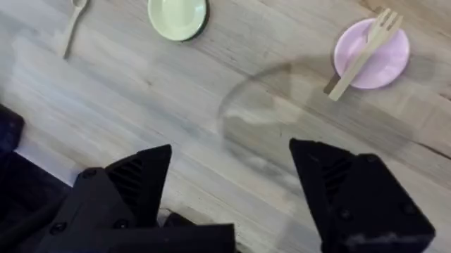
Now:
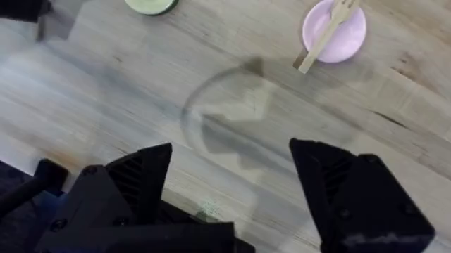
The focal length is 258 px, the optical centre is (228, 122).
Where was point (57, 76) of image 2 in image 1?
[94, 98]
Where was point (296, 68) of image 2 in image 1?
[327, 93]
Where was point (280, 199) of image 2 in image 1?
[308, 230]
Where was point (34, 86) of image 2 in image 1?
[75, 106]
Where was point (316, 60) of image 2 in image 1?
[349, 85]
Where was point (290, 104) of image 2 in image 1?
[320, 131]
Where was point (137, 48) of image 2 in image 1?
[165, 72]
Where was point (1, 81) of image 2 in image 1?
[49, 101]
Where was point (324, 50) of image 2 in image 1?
[359, 74]
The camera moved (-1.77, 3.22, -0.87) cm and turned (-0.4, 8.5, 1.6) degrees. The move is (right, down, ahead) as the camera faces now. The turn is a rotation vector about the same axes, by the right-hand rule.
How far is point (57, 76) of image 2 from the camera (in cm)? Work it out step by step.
Match in image 1: (94, 98)
Lens distortion: small
Without the rotation = (94, 98) rotated by (0.4, -8.5, -1.6) degrees = (40, 98)
Disparity in y = 98 - 76 = 22 px
Pixels from centre = 98 - 122 = -24 px
Depth = (focal length * move down - pixels from centre * move ahead) / disparity = (258 * 3.22 - (-24) * (-0.87)) / 22 = (830.76 - 20.88) / 22 = 809.88 / 22 = 36.8 cm
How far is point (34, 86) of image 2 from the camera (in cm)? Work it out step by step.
Match in image 1: (75, 106)
Lens distortion: small
Without the rotation = (75, 106) rotated by (0.4, -8.5, -1.6) degrees = (17, 108)
Disparity in y = 108 - 86 = 22 px
Pixels from centre = 108 - 122 = -14 px
Depth = (focal length * move down - pixels from centre * move ahead) / disparity = (258 * 3.22 - (-14) * (-0.87)) / 22 = (830.76 - 12.18) / 22 = 818.58 / 22 = 37.2 cm
